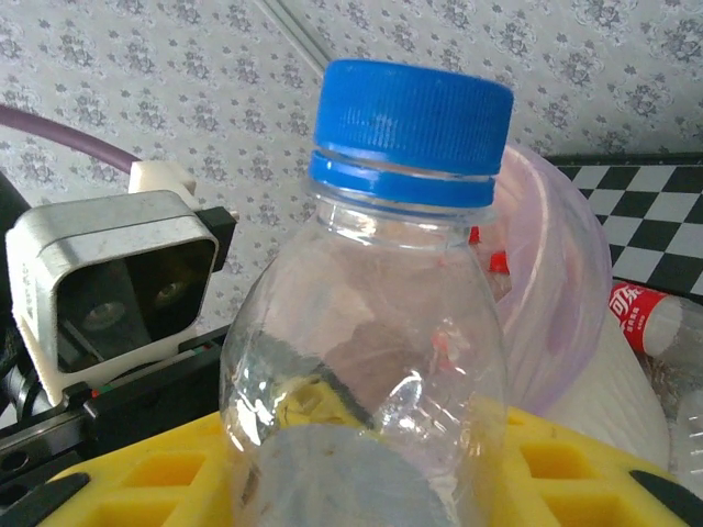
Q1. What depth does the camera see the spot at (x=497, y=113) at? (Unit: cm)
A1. 7.0 cm.

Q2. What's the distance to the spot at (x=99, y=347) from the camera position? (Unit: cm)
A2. 12.9 cm.

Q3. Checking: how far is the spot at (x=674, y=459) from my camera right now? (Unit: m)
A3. 0.333 m.

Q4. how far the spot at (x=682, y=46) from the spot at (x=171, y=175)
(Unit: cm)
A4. 53.7 cm.

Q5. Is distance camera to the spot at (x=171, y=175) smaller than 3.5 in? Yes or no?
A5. No.

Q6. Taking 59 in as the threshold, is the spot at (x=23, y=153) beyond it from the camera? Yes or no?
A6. No.

